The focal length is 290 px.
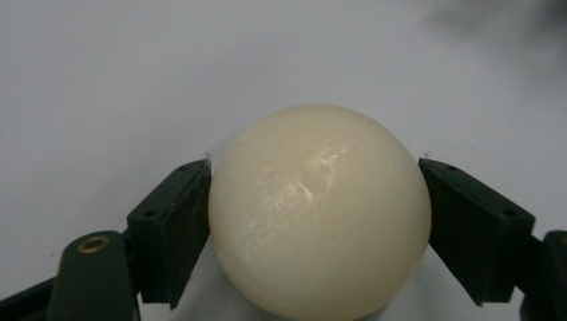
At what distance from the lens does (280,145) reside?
0.261 feet

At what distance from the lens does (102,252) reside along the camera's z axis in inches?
2.39

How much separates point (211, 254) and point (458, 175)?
0.08m

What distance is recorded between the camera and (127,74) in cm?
14.6

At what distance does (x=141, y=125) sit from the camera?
133 millimetres

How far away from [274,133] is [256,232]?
28mm

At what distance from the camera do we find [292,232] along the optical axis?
7.0 centimetres

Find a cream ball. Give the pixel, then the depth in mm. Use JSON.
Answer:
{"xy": [318, 213], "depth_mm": 70}

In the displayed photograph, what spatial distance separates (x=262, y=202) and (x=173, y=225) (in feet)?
0.07

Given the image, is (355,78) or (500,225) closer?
(500,225)

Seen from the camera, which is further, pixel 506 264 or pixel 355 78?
pixel 355 78

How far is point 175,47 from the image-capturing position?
0.504ft

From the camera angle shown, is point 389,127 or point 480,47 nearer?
point 389,127

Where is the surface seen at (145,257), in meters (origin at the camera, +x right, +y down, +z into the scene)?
(-0.031, 0.022, 0.065)

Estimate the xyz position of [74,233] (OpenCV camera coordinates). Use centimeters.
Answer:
(-8.1, 2.8, 11.1)

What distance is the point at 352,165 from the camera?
7.5 centimetres

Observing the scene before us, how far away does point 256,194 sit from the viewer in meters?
0.07
